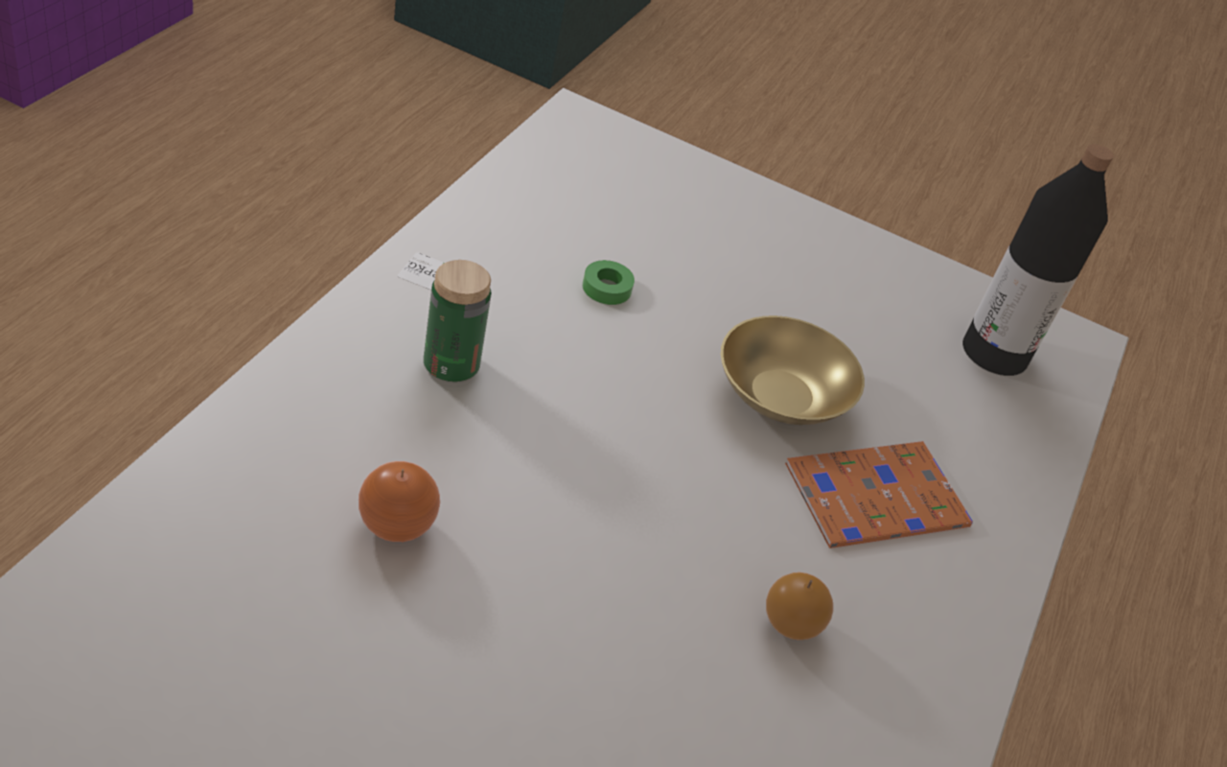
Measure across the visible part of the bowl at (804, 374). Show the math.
True span ≈ 17.2 cm
Opposite edges: (721, 347), (862, 394)
Span in the image = √((862 - 721)² + (394 - 347)²) = 149 px
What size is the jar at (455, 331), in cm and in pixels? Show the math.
True span ≈ 13.9 cm
Opposite edges: (448, 381), (465, 260)
Span in the image = √((465 - 448)² + (381 - 260)²) = 122 px
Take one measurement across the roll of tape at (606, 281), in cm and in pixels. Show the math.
True span ≈ 6.0 cm
Opposite edges: (584, 276), (632, 288)
Span in the image = √((632 - 584)² + (288 - 276)²) = 49 px
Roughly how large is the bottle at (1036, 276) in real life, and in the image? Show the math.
True span ≈ 31.6 cm
Opposite edges: (989, 371), (1102, 146)
Span in the image = √((1102 - 989)² + (371 - 146)²) = 252 px
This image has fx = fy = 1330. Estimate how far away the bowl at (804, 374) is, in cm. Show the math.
Distance from the camera = focal length · true span / span in the image = 1330 · 17.2 / 149 = 153.5 cm
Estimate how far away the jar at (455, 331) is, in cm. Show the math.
Distance from the camera = focal length · true span / span in the image = 1330 · 13.9 / 122 = 151.5 cm
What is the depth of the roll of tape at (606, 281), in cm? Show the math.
Distance from the camera = focal length · true span / span in the image = 1330 · 6.0 / 49 = 162.9 cm
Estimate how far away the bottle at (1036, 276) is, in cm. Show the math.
Distance from the camera = focal length · true span / span in the image = 1330 · 31.6 / 252 = 166.8 cm
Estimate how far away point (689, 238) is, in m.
1.755
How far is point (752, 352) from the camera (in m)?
1.589
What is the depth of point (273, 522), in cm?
130.3
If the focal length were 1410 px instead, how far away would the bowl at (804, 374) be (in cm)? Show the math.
Distance from the camera = focal length · true span / span in the image = 1410 · 17.2 / 149 = 162.8 cm
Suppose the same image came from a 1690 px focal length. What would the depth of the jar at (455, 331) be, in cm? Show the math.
Distance from the camera = focal length · true span / span in the image = 1690 · 13.9 / 122 = 192.5 cm
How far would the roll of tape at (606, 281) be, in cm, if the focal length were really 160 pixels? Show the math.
Distance from the camera = focal length · true span / span in the image = 160 · 6.0 / 49 = 19.6 cm
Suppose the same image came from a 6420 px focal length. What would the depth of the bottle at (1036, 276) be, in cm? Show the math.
Distance from the camera = focal length · true span / span in the image = 6420 · 31.6 / 252 = 805.0 cm
